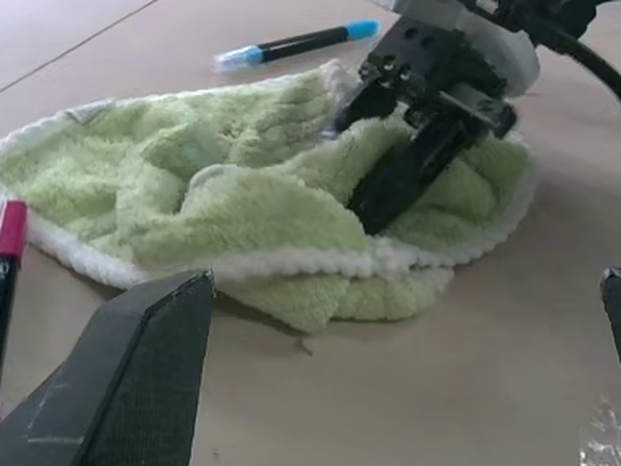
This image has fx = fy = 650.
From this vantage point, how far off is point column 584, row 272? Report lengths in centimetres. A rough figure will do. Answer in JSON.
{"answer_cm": 27}
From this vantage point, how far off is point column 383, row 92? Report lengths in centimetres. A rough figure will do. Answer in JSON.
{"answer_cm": 28}
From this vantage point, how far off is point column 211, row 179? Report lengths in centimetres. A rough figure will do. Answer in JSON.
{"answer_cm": 23}
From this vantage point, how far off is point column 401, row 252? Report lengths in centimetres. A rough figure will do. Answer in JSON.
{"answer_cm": 25}
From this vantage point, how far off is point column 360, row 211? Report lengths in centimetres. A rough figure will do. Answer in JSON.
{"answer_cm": 26}
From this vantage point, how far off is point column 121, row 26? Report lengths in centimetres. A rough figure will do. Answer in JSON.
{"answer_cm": 40}
